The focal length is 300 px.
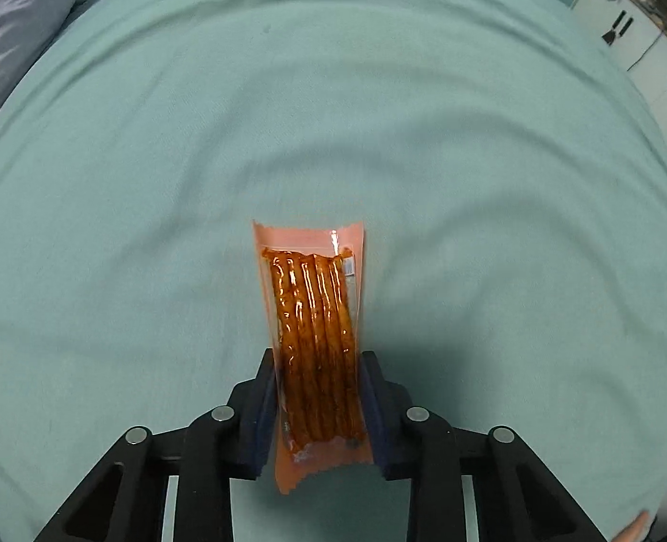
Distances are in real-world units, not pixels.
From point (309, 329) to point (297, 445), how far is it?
1.92 inches

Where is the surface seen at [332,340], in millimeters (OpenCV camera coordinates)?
(0, 27, 114)

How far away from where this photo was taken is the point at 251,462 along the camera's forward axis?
0.060 meters

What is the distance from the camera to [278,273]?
0.123 m

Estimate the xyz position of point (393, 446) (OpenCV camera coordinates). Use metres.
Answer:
(0.016, 0.045, 0.066)

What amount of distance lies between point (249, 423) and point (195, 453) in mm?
19

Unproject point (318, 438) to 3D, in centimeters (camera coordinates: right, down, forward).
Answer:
(-0.5, 6.6, 10.4)

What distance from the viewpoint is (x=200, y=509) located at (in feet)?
0.132

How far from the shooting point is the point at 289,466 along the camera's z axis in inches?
4.15

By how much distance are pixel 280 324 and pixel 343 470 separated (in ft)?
0.234

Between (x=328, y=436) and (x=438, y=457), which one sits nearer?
(x=438, y=457)

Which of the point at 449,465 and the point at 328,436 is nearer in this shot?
the point at 449,465

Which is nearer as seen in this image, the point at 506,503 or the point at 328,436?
the point at 506,503

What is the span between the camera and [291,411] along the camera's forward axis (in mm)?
104

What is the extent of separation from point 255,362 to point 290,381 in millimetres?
23

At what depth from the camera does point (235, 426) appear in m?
0.070

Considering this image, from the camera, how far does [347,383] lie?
0.109 m

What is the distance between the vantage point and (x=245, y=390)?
86 mm

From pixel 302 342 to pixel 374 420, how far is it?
0.144ft

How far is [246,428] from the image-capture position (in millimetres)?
70

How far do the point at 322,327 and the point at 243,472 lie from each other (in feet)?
0.215
